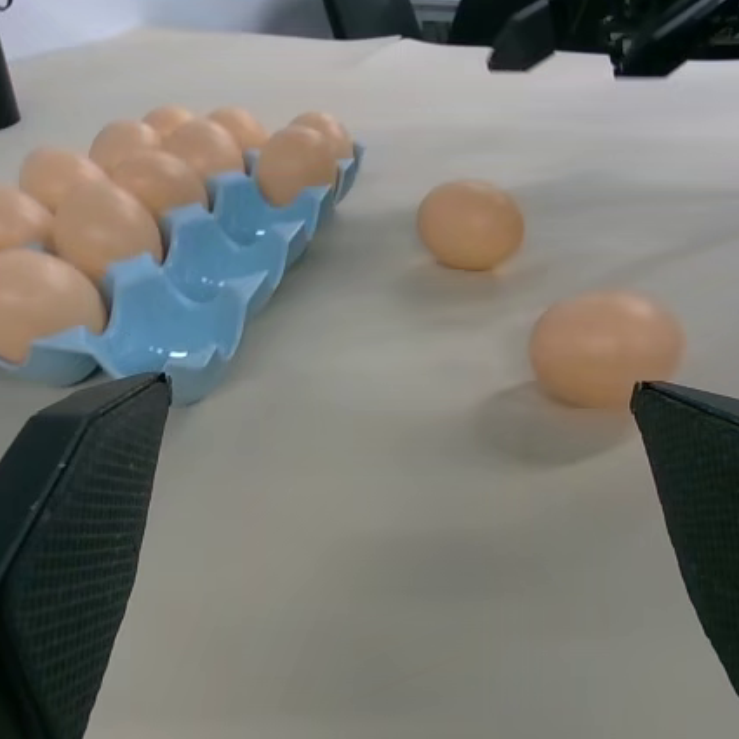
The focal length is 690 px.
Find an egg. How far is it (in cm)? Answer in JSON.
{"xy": [26, 296], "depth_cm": 22.0}
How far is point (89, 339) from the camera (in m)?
0.219
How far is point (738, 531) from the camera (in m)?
0.075
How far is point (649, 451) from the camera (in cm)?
10.1
